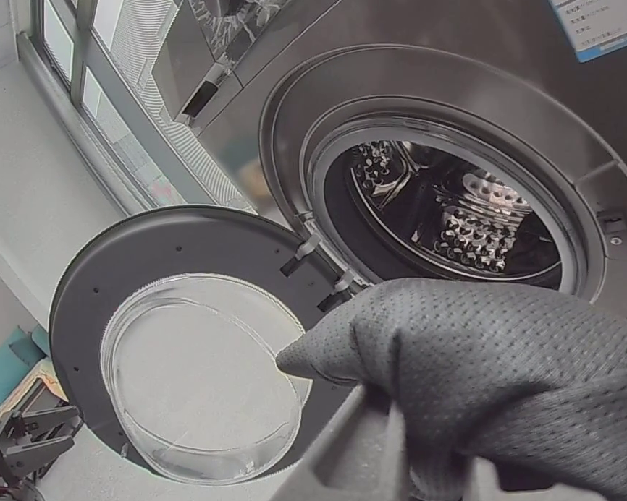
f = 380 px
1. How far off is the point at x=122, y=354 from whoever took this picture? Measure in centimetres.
52.4 centimetres
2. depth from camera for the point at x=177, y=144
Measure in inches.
101.5 inches
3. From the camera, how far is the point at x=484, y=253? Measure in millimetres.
640 millimetres
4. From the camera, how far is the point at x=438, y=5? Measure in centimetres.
18.6 centimetres
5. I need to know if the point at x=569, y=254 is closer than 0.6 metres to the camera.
yep
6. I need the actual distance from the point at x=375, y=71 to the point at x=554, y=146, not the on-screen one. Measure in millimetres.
148 millimetres
